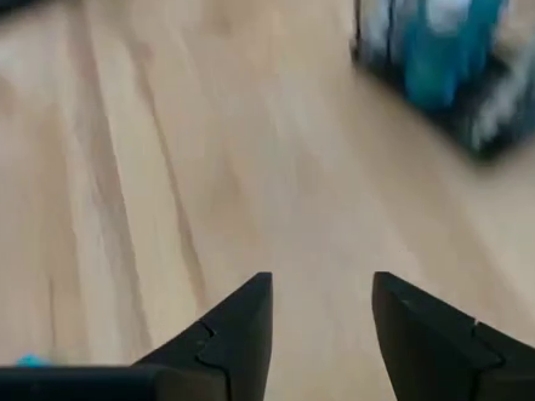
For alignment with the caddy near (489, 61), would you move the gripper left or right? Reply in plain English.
To center on the caddy near (489, 61), the arm must translate right.

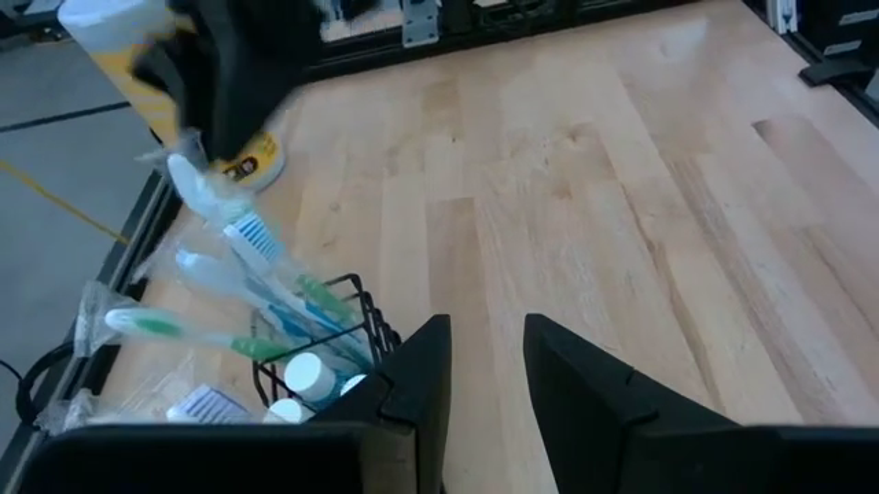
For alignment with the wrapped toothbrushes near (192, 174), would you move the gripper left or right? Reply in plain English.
To center on the wrapped toothbrushes near (192, 174), the arm must translate left.

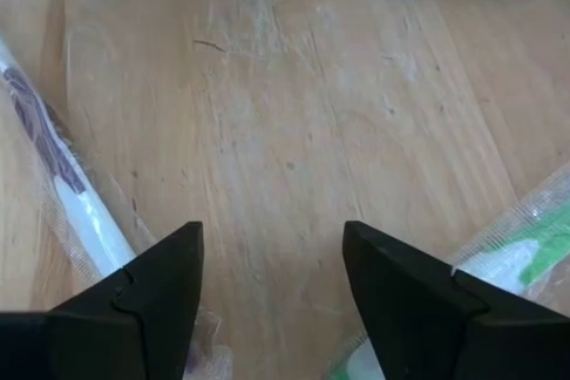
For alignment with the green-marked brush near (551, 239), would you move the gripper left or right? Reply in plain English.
To center on the green-marked brush near (551, 239), the arm must translate right.

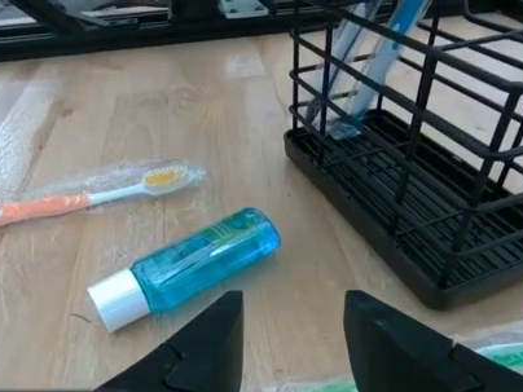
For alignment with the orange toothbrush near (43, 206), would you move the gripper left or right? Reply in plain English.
To center on the orange toothbrush near (43, 206), the arm must translate left.

